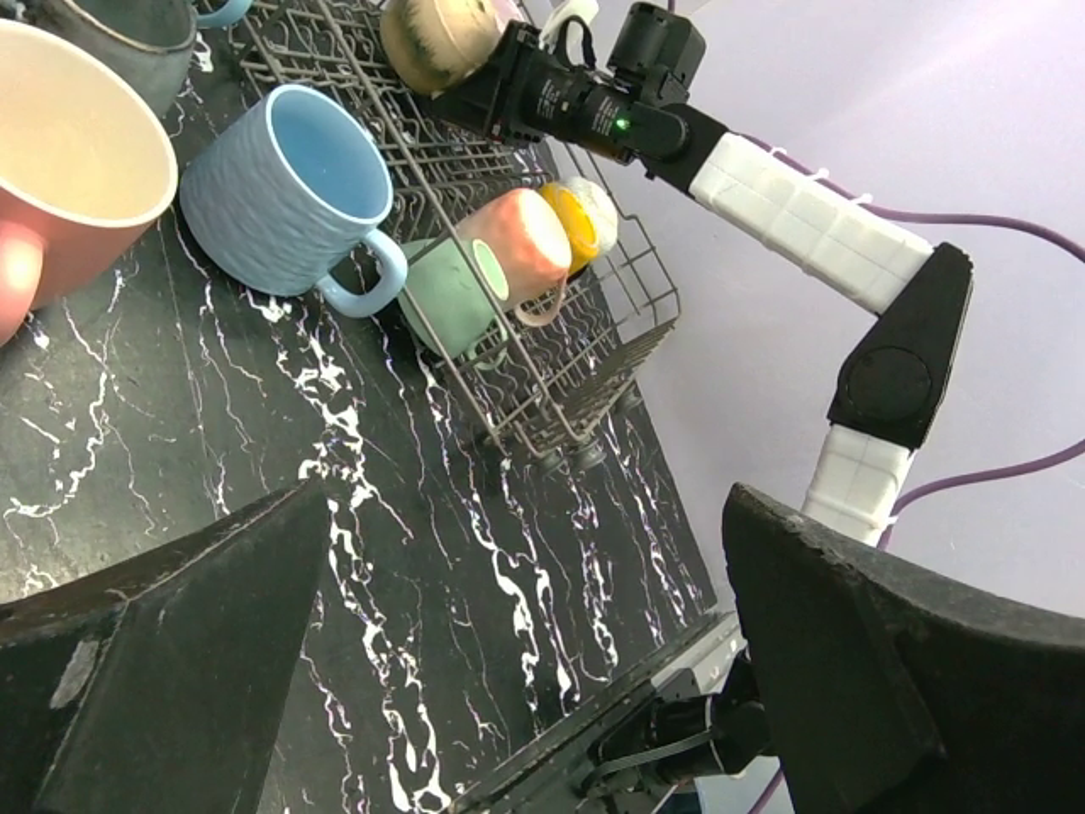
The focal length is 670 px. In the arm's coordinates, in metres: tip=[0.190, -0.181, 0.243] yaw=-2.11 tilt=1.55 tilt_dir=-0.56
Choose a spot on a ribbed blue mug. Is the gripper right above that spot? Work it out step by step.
Ribbed blue mug: at (289, 190)
Spot straight below the gripper: (71, 679)
Gap right in the image ≈ -0.022 m (measured in the arm's xy plane; from this camera angle, the point appears right of the landing spot)
Gap up in the image ≈ 0.233 m
Image right, in the arm's axes = (cos(yaw), sin(yaw)) = (cos(-2.11), sin(-2.11)) = (-0.513, -0.858)
Image up, in the arm's axes = (-sin(yaw), cos(yaw)) = (0.858, -0.513)
Move = gap right · image right + gap up · image up = -0.022 · (-0.513, -0.858) + 0.233 · (0.858, -0.513) = (0.211, -0.101) m
Target = tip + move = (0.190, -0.181) + (0.211, -0.101) = (0.401, -0.282) m
Length of the move = √(0.211² + (-0.101)²) = 0.234 m
Lined up (within 0.02 m)? 0.234 ≥ 0.02, so no
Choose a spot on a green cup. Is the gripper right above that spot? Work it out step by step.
Green cup: at (443, 284)
Spot straight below the gripper: (71, 679)
Gap right in the image ≈ 0.102 m
Gap up in the image ≈ 0.279 m
Image right, in the arm's axes = (cos(yaw), sin(yaw)) = (cos(-2.11), sin(-2.11)) = (-0.513, -0.858)
Image up, in the arm's axes = (-sin(yaw), cos(yaw)) = (0.858, -0.513)
Move = gap right · image right + gap up · image up = 0.102 · (-0.513, -0.858) + 0.279 · (0.858, -0.513) = (0.187, -0.231) m
Target = tip + move = (0.190, -0.181) + (0.187, -0.231) = (0.377, -0.412) m
Length of the move = √(0.187² + (-0.231)²) = 0.297 m
Lined up (within 0.02 m)? 0.297 ≥ 0.02, so no
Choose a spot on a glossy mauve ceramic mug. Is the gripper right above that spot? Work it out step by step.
Glossy mauve ceramic mug: at (144, 38)
Spot straight below the gripper: (71, 679)
Gap right in the image ≈ -0.109 m (measured in the arm's xy plane; from this camera angle, the point appears right of the landing spot)
Gap up in the image ≈ 0.248 m
Image right, in the arm's axes = (cos(yaw), sin(yaw)) = (cos(-2.11), sin(-2.11)) = (-0.513, -0.858)
Image up, in the arm's axes = (-sin(yaw), cos(yaw)) = (0.858, -0.513)
Move = gap right · image right + gap up · image up = -0.109 · (-0.513, -0.858) + 0.248 · (0.858, -0.513) = (0.269, -0.034) m
Target = tip + move = (0.190, -0.181) + (0.269, -0.034) = (0.459, -0.215) m
Length of the move = √(0.269² + (-0.034)²) = 0.271 m
Lined up (within 0.02 m)? 0.271 ≥ 0.02, so no
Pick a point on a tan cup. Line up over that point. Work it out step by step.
Tan cup: at (89, 161)
Spot straight below the gripper: (71, 679)
Gap right in the image ≈ -0.098 m (measured in the arm's xy plane; from this camera angle, the point appears right of the landing spot)
Gap up in the image ≈ 0.169 m
Image right, in the arm's axes = (cos(yaw), sin(yaw)) = (cos(-2.11), sin(-2.11)) = (-0.513, -0.858)
Image up, in the arm's axes = (-sin(yaw), cos(yaw)) = (0.858, -0.513)
Move = gap right · image right + gap up · image up = -0.098 · (-0.513, -0.858) + 0.169 · (0.858, -0.513) = (0.195, -0.003) m
Target = tip + move = (0.190, -0.181) + (0.195, -0.003) = (0.385, -0.184) m
Length of the move = √(0.195² + (-0.003)²) = 0.195 m
Lined up before the move (within 0.02 m)? 0.195 ≥ 0.02, so no
